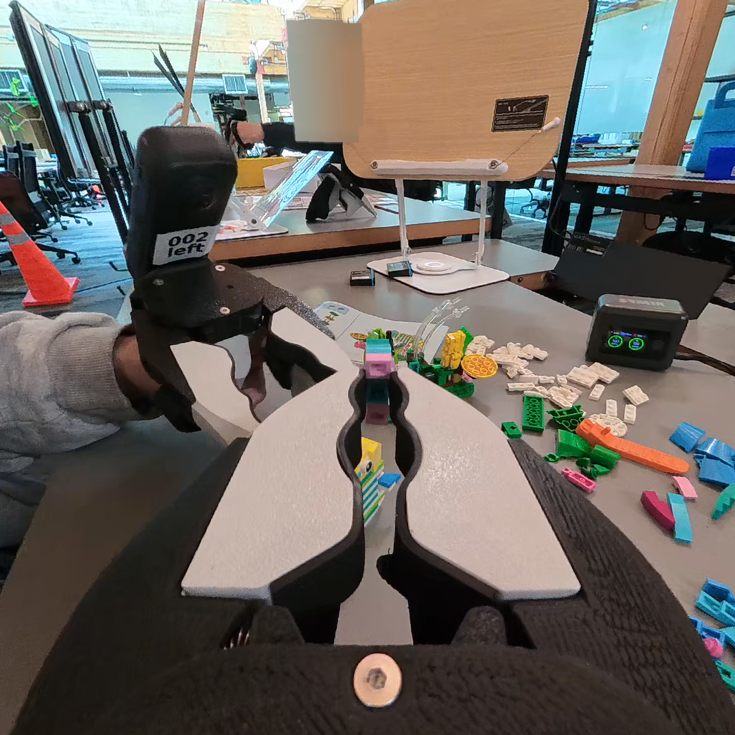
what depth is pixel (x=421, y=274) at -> 702 mm
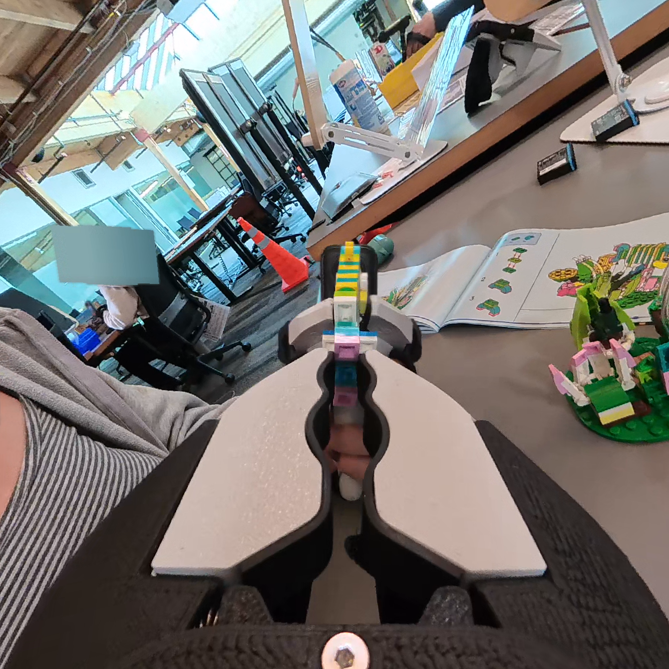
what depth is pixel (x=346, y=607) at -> 222 mm
